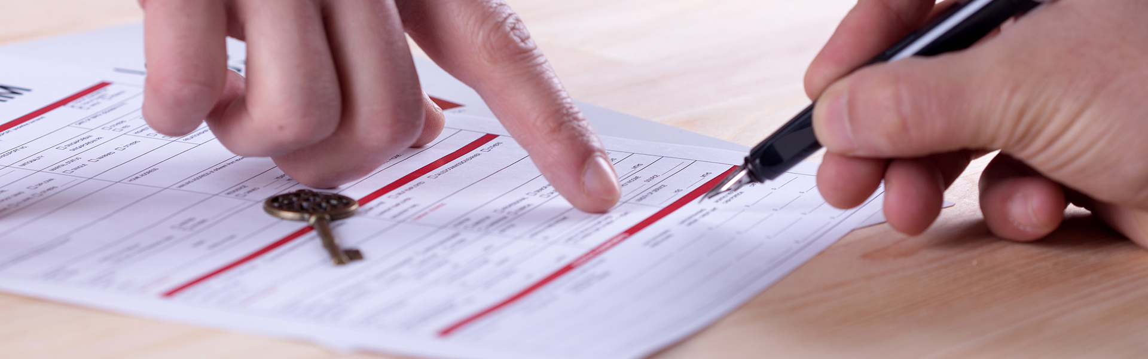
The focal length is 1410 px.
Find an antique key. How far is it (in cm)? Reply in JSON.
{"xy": [317, 216], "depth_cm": 35.6}
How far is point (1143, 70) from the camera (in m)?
0.323
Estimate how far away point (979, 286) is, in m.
0.328
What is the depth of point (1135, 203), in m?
0.336
